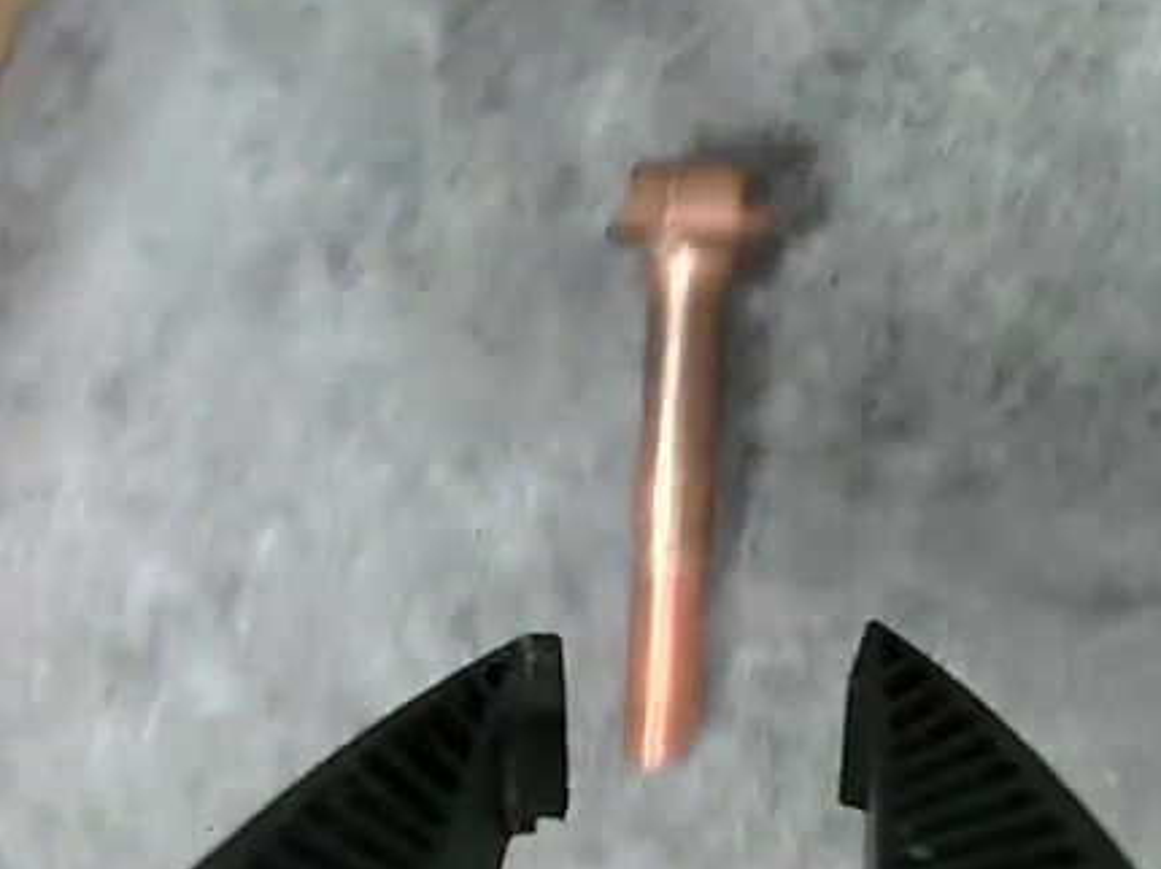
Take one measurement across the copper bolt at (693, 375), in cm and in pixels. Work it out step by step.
Real span ≈ 7.6 cm
Edges: (693, 163), (693, 738)
Span in the image = 738 - 163 = 575 px
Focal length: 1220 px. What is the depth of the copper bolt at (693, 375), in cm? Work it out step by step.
Distance = focal length · real span / span in the image = 1220 · 7.6 / 575 = 16.1 cm
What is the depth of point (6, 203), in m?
0.166
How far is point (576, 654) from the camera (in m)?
0.169
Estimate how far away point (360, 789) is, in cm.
10.6
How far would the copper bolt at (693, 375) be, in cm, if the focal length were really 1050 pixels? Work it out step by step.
Distance = focal length · real span / span in the image = 1050 · 7.6 / 575 = 13.9 cm
